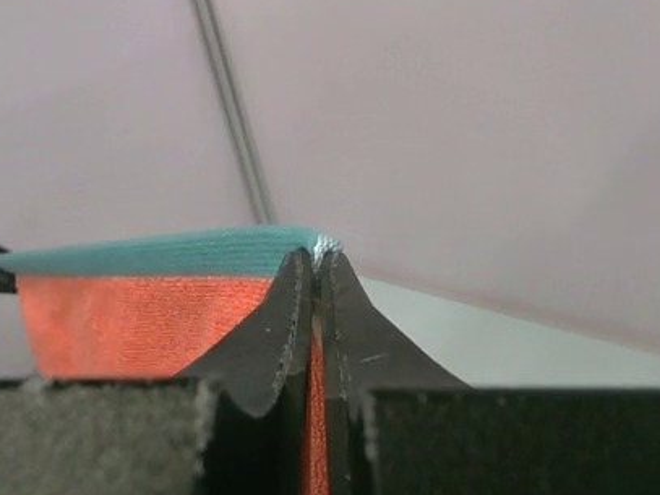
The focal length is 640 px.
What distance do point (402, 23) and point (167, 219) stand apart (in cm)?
51.7

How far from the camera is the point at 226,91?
108.7 cm

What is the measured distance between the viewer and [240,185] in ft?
3.871

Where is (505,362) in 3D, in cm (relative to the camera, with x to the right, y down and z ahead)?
(22.6, 14.8, 83.2)

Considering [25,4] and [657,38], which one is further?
[25,4]

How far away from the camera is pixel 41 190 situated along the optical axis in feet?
2.930

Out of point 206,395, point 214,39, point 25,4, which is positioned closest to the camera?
point 206,395

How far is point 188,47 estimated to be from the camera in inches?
40.54

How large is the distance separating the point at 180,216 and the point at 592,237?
65.6cm

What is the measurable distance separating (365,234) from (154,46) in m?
0.454

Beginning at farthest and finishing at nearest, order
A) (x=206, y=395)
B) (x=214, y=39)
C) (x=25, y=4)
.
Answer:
(x=214, y=39)
(x=25, y=4)
(x=206, y=395)

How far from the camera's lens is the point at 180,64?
3.363 feet

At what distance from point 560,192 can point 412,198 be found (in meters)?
0.230

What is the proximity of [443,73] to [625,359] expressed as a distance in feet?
1.379

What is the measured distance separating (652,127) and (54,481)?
737 millimetres

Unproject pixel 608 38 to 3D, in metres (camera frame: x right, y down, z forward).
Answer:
(0.287, -0.215, 0.644)

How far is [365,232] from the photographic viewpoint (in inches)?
41.66

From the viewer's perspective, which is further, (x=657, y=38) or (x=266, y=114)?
(x=266, y=114)

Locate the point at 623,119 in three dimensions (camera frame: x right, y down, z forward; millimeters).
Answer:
(317, -139, 681)

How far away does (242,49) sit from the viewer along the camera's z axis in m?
1.014

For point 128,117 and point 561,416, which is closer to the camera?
point 561,416

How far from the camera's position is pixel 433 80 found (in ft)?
2.655

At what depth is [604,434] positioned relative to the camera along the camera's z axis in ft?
0.129
